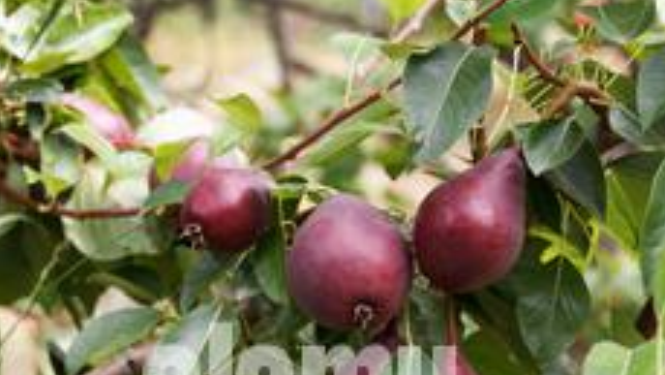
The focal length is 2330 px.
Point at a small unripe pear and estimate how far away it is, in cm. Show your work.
Pixel: (474, 225)
Edges: (437, 286), (515, 149)
Apparent span = √((515 - 437)² + (286 - 149)²) = 158 px
Real span ≈ 7.5 cm
Depth = focal length · real span / apparent span = 2330 · 7.5 / 158 = 110.6 cm
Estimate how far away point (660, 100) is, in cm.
109.8
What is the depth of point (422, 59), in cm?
113.6
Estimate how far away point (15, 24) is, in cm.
132.4
